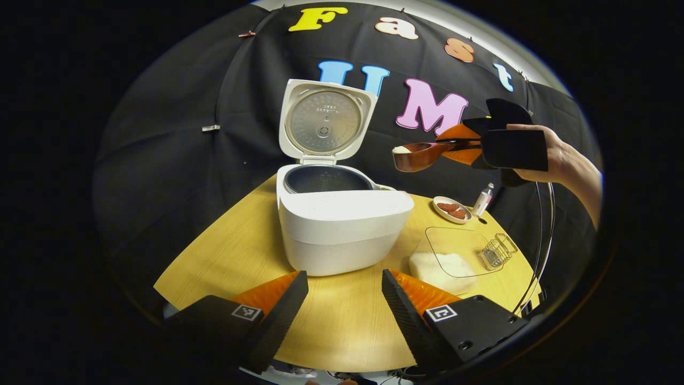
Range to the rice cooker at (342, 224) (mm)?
221
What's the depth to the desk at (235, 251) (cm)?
32.2
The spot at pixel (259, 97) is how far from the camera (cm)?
61.2
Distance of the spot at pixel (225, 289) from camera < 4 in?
nope
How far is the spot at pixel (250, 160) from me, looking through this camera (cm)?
76.7
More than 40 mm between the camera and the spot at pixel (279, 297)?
yep
